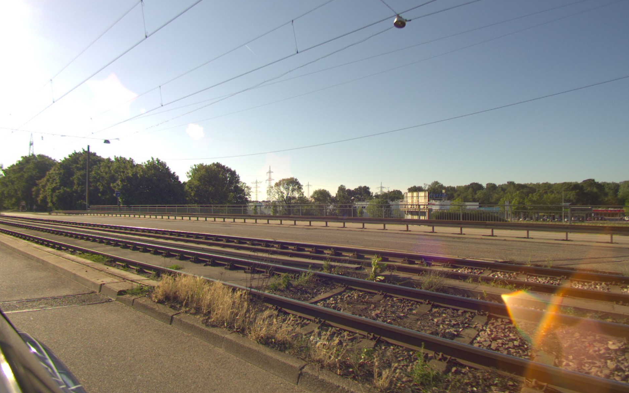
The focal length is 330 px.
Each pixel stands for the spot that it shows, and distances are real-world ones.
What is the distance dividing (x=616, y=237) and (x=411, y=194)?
3002cm

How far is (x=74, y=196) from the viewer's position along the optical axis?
62.6m

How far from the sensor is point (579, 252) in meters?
10.2

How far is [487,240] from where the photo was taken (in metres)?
14.0

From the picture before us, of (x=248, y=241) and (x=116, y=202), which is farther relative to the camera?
(x=116, y=202)

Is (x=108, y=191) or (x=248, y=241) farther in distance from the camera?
(x=108, y=191)

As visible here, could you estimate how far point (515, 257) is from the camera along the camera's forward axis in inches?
353

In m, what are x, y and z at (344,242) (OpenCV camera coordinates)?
(1.11, 1.64, 12.21)

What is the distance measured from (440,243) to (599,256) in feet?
14.7

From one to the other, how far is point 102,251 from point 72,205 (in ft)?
219

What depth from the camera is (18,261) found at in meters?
7.90

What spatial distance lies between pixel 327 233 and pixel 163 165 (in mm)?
52422

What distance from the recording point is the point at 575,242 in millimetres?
12421

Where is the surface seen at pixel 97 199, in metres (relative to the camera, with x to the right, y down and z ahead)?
(-39.34, 0.46, 59.57)

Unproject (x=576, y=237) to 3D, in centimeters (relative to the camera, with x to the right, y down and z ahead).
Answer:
(1109, 167, 1415)

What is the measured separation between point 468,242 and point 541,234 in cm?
508

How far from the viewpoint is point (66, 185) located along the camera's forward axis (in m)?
69.8

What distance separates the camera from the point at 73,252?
907 cm

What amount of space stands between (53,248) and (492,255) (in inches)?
509

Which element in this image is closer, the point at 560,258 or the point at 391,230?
the point at 560,258

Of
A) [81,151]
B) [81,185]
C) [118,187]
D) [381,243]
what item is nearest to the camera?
[381,243]

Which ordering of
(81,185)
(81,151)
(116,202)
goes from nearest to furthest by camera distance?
(116,202) → (81,185) → (81,151)

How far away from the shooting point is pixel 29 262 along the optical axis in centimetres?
767
